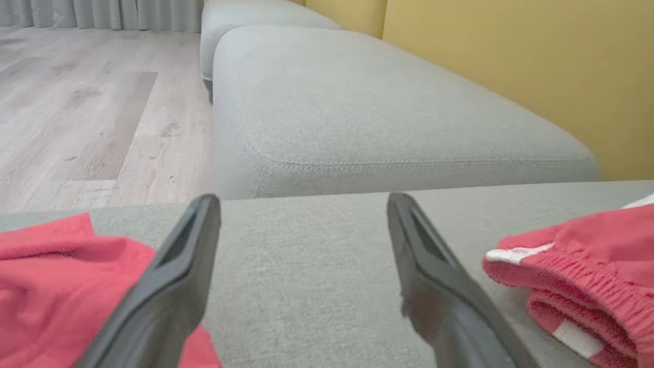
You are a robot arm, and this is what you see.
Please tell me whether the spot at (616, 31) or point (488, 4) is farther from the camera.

Point (488, 4)

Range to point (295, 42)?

About 106.6 centimeters

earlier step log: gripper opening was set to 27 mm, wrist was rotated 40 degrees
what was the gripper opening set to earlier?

27 mm

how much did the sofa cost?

i can't tell the price of the sofa from a photo.

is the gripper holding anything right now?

no, its fingers are open with nothing between them.

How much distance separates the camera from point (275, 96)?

About 68.0 centimeters

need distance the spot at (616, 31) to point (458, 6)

About 48.8 centimeters

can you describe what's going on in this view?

two dark gripper fingers reach over a grey upholstered surface, with reddish-pink fabric on either side. behind them are more grey seat cushions and a yellow backrest. a pale wood-look floor and grey curtains show at the upper left.

